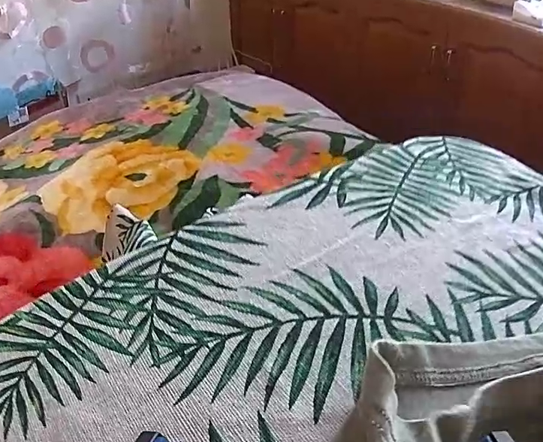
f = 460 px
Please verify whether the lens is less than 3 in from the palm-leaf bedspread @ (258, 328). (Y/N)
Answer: N.
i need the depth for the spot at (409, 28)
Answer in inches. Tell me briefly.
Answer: Somewhere near 50.1 in.
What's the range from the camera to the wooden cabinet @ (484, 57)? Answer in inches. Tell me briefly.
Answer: 43.8 in, roughly.
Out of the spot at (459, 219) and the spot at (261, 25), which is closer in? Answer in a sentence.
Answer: Pretty sure it's the spot at (459, 219).
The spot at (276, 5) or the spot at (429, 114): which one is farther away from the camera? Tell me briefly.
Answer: the spot at (276, 5)
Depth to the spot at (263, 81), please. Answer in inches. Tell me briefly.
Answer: Looks like 46.3 in.
